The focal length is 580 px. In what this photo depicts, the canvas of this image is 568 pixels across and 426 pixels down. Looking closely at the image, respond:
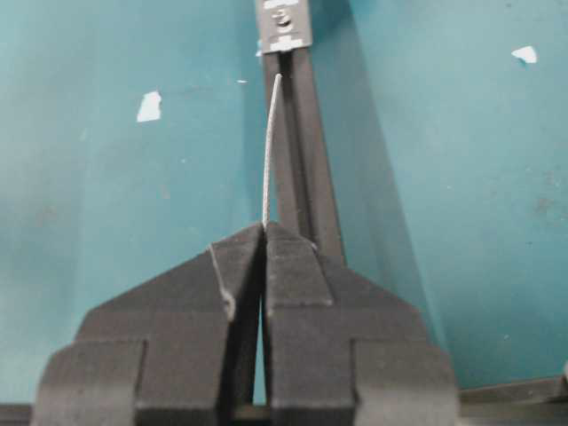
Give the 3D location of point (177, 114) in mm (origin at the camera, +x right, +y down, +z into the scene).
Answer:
(-49, -50, 273)

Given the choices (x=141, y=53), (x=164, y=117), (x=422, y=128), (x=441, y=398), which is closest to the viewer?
(x=441, y=398)

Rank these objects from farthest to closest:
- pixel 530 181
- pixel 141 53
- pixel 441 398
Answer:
pixel 141 53, pixel 530 181, pixel 441 398

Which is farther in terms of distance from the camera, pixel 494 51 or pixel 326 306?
pixel 494 51

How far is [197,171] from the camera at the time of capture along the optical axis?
0.830 ft

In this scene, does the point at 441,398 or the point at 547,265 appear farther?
the point at 547,265

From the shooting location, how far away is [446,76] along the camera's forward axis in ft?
0.875

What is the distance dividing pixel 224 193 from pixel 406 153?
0.260 ft

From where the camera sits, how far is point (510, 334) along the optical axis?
7.81 inches

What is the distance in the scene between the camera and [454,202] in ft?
0.753

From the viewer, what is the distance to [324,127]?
0.259 m

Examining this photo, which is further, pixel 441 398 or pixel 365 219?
pixel 365 219

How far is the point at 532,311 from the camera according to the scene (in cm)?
20.2

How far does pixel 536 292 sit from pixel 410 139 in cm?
8.3

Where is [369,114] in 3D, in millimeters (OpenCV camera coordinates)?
(40, -48, 260)

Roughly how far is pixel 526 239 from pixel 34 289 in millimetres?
193

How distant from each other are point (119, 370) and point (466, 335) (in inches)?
6.20

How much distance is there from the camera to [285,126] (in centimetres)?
21.2

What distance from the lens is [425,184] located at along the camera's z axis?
0.774 ft

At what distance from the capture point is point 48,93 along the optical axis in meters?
0.292

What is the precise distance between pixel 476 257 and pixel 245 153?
10.7 cm

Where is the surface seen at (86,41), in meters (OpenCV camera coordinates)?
(-0.105, -0.097, 0.311)

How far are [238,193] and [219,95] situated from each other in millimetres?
60
